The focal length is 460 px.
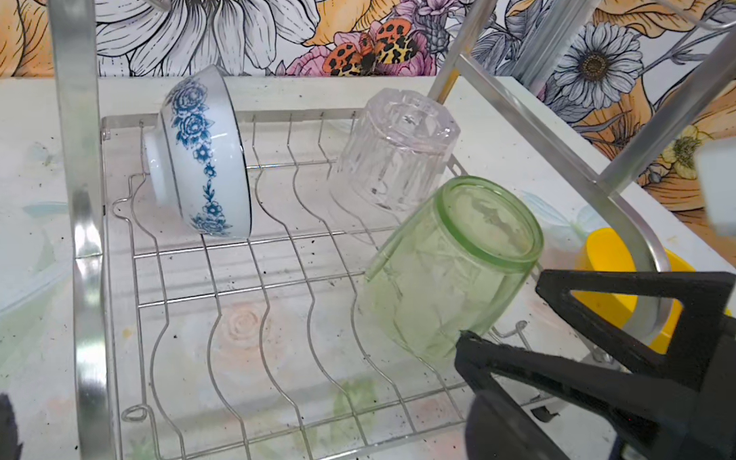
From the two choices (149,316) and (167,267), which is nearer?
(149,316)

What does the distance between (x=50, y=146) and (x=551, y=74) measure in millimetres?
779

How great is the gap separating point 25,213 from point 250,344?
213mm

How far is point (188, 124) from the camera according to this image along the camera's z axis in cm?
25.6

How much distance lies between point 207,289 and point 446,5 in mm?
535

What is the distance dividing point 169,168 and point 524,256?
21.1 centimetres

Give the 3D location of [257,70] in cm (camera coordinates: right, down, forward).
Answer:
(-15.1, -20.5, 59.6)

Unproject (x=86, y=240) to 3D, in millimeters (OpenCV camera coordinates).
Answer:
(-110, 5, 161)

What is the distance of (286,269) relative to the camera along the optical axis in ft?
1.30

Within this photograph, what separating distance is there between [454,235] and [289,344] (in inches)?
5.94

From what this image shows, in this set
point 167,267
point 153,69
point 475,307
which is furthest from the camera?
point 153,69

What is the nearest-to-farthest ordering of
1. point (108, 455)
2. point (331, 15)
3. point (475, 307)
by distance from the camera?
1. point (108, 455)
2. point (475, 307)
3. point (331, 15)

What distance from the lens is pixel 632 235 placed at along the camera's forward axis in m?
0.33

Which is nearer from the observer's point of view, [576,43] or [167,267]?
[167,267]

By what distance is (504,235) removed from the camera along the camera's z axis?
0.29 meters

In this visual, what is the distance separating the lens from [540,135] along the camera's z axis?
0.36m

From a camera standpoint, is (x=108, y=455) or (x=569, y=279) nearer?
(x=108, y=455)

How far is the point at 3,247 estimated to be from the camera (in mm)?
299

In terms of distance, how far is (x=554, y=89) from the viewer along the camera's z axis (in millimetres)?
851

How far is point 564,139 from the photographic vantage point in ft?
2.38

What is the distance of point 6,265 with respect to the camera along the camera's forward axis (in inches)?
11.55

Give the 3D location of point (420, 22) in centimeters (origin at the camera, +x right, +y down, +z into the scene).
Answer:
(7.2, -28.4, 68.0)

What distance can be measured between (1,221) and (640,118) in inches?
32.10
